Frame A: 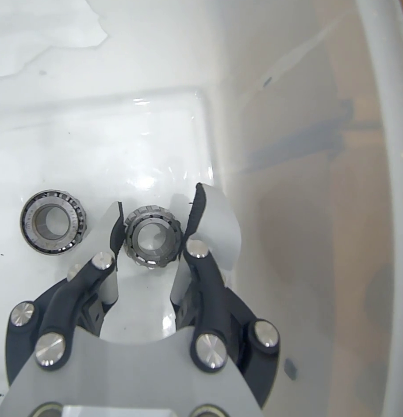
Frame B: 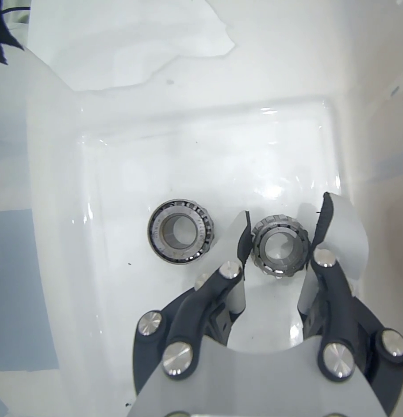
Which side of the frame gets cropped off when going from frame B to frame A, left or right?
left
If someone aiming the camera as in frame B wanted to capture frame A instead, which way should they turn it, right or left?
right
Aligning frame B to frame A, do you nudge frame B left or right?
left
